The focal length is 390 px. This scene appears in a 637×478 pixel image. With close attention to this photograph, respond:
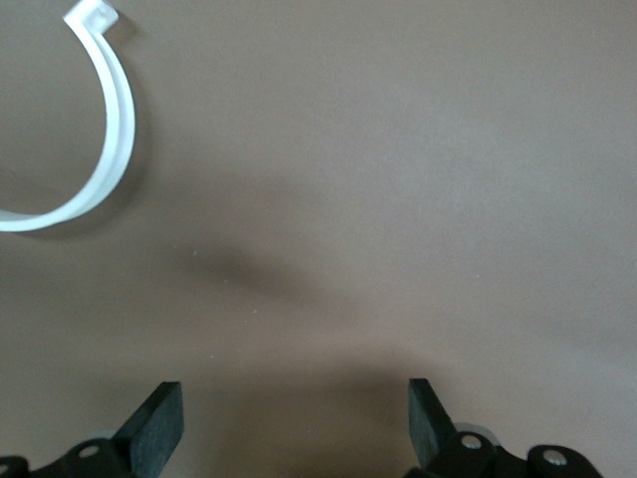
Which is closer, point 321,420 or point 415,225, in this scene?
point 415,225

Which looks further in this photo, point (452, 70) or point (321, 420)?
point (321, 420)

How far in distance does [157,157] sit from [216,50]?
0.083 meters

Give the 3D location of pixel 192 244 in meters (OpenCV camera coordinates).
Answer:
(-0.095, 0.001, 0.284)

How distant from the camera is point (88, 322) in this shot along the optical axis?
29.3 cm

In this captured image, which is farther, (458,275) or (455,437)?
(458,275)

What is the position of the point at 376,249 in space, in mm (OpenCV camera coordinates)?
(41, 5, 291)

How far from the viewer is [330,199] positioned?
28.1cm

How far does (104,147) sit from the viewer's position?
0.806ft

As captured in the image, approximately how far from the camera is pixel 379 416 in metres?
0.321

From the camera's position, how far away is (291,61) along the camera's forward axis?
26.0 centimetres

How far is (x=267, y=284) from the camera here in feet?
0.961

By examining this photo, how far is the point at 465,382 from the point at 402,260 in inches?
4.73

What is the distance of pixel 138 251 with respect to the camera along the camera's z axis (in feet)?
0.929

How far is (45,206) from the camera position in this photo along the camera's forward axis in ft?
0.897

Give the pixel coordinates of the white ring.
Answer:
(94, 150)

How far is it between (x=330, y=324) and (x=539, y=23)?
26.0 cm

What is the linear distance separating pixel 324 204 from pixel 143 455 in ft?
0.646
